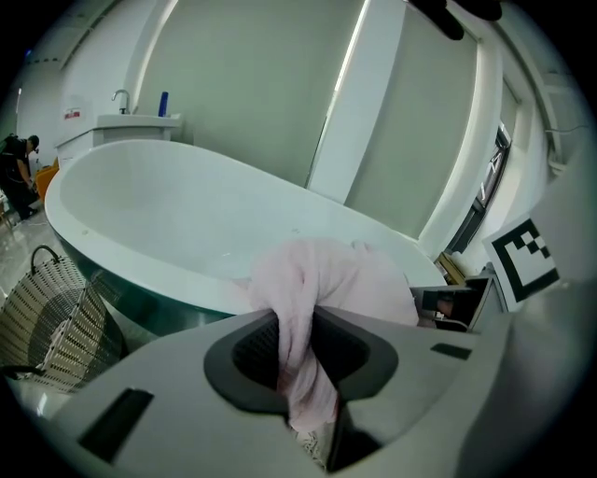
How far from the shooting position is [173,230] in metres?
0.568

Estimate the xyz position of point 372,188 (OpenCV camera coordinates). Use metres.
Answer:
(0.478, -0.331, 0.819)

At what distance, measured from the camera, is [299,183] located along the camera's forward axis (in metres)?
0.829

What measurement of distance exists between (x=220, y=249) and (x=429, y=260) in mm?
995

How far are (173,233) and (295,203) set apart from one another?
0.638m

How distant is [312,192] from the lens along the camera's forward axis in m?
0.678

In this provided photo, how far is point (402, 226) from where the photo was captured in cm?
93.2

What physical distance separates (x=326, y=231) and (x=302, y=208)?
17.6cm

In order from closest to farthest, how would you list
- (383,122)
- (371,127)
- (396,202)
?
(371,127) < (383,122) < (396,202)

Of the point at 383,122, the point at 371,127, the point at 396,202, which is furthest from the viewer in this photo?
the point at 396,202

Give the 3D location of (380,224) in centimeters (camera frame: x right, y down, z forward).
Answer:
(47.3, -8.7, 74.8)

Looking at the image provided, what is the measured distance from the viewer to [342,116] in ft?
1.707

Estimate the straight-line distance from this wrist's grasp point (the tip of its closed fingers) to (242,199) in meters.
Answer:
0.668

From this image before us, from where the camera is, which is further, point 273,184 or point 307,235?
point 307,235

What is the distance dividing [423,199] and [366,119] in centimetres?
71.8

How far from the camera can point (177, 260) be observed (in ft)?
1.893

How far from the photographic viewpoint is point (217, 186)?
2.011 ft

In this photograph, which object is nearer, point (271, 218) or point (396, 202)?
point (271, 218)

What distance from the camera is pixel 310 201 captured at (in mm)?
690

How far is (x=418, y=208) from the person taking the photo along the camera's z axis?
851mm

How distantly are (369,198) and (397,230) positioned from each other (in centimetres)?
36.6

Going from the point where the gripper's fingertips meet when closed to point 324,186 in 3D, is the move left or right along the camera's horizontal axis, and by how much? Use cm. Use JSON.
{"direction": "right", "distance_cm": 12.5}

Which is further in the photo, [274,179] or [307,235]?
[307,235]

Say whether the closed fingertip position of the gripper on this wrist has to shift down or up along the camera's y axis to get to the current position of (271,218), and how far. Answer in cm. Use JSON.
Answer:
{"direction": "up", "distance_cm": 15.9}

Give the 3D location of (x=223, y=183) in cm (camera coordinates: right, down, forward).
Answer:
(-36.4, -27.4, 61.6)

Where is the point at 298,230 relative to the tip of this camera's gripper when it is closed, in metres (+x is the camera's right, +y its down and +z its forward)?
(-0.009, -0.103, 0.628)

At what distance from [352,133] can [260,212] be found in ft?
1.943
